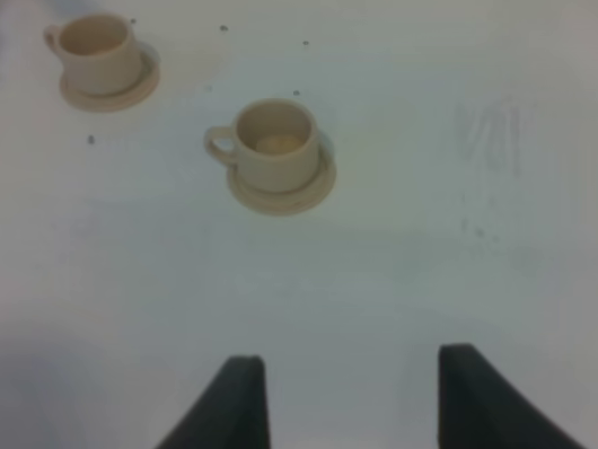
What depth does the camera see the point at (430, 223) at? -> 17.9 inches
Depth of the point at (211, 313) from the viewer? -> 16.6 inches
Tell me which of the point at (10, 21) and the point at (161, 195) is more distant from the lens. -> The point at (10, 21)
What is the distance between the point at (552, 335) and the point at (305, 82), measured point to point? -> 10.8 inches
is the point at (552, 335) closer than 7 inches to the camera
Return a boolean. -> False
